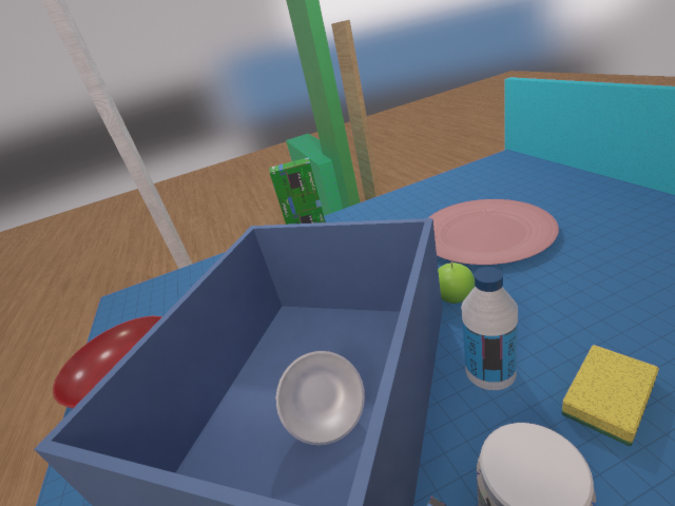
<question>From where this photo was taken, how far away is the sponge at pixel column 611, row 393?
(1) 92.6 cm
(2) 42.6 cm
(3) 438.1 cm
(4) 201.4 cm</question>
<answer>2</answer>
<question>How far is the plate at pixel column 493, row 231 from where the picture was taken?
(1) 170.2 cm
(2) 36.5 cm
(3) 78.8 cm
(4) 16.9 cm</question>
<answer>3</answer>
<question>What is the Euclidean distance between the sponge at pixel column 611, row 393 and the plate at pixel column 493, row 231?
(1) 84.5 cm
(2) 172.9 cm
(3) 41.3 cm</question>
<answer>3</answer>
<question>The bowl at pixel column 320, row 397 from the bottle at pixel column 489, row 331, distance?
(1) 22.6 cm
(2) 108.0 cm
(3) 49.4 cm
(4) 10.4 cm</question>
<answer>1</answer>
